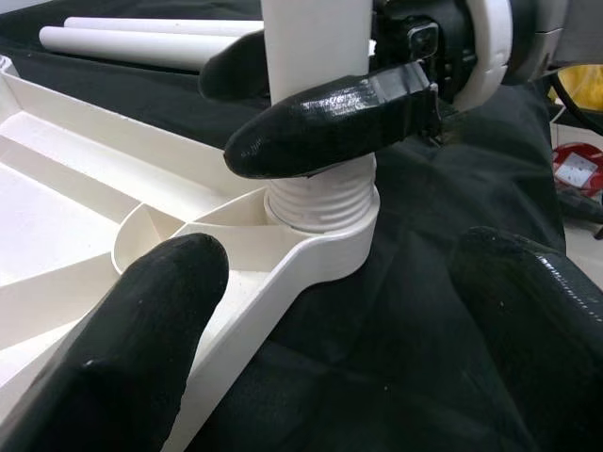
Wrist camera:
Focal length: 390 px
depth of the surface at column 471, row 391
Roughly is fine. Say it as you would aloud.
=> Fifteen centimetres.
depth of the surface at column 508, row 62
Roughly is fine. Say it as you would aloud.
=> Fifteen centimetres.
depth of the surface at column 490, row 291
Roughly is fine. Say it as you would aloud.
=> Eight centimetres.
depth of the surface at column 459, row 264
Roughly is fine. Say it as you would aloud.
=> Ten centimetres.
depth of the surface at column 302, row 321
Roughly is fine. Say it as you would aloud.
=> Eighteen centimetres.
